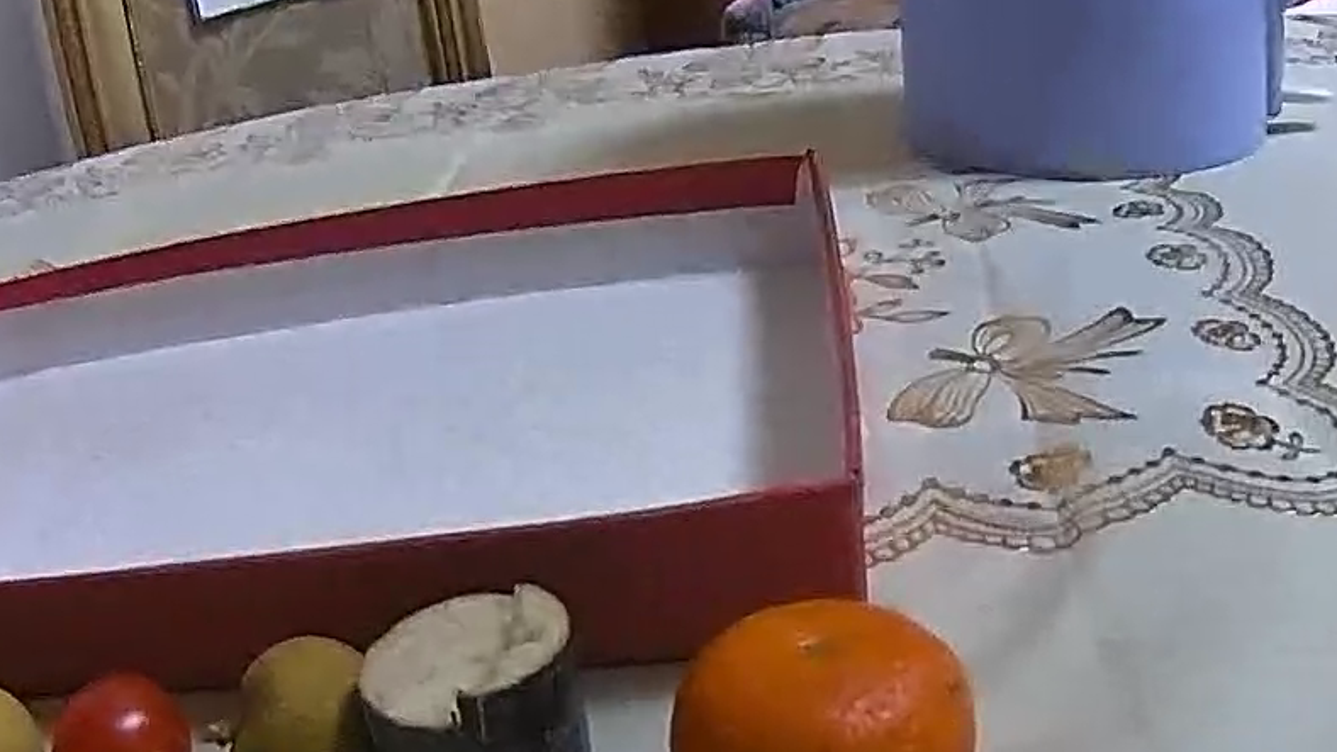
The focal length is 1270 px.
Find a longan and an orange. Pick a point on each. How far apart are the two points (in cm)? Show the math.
Longan: pixel (301, 732), depth ≈ 18.7 cm
Orange: pixel (825, 739), depth ≈ 16.7 cm
Gap in the image plane ≈ 8.4 cm
Depth gap = 18.7 - 16.7 = 2.0 cm
Distance = sqrt(gap in the image plane^2 + depth gap^2) = sqrt(8.4^2 + 2.0^2) = 8.6 cm
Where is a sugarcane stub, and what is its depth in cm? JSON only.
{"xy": [481, 718], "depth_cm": 17.5}
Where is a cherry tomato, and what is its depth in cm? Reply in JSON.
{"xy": [119, 746], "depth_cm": 19.1}
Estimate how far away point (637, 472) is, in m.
0.286
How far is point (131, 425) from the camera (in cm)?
33.8
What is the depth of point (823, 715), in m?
0.169
